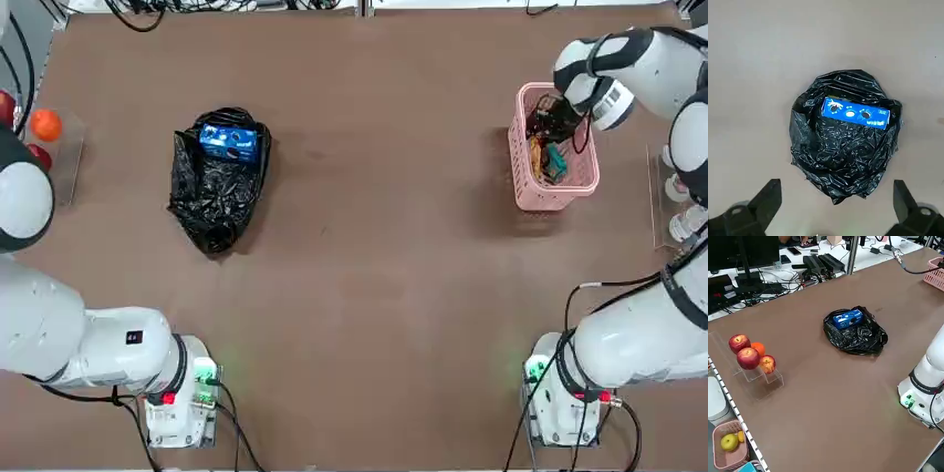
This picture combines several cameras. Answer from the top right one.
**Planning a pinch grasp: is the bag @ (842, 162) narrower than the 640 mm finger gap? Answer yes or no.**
Yes

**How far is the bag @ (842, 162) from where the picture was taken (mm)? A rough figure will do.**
The camera sees the bag @ (842, 162) at a depth of 600 mm.

